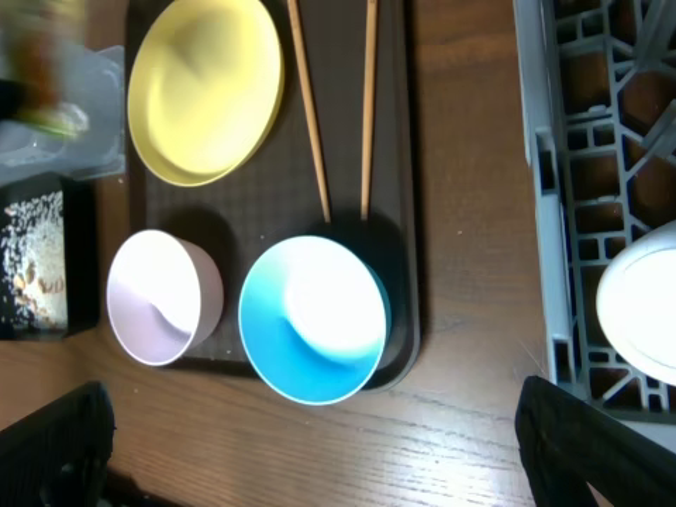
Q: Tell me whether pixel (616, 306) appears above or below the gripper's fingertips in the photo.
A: Above
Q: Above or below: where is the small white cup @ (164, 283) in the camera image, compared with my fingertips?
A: Above
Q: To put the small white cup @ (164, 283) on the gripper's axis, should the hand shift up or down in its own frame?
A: Down
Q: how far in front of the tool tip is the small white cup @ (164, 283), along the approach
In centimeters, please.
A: 32.3 centimeters
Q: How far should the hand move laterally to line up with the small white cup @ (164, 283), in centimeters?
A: Left by 14.1 centimeters
